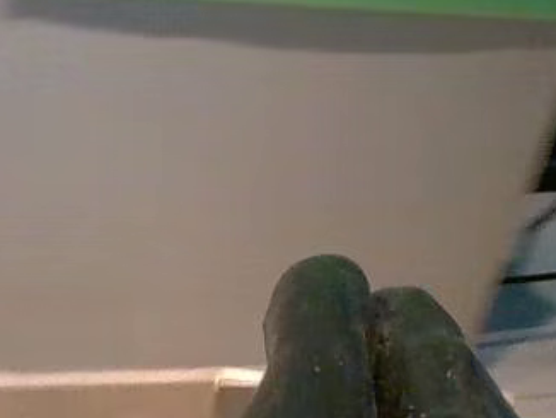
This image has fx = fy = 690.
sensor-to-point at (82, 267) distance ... 32.1 inches
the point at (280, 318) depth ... 3.2 inches
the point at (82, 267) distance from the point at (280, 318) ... 30.4 inches
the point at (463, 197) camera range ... 33.0 inches
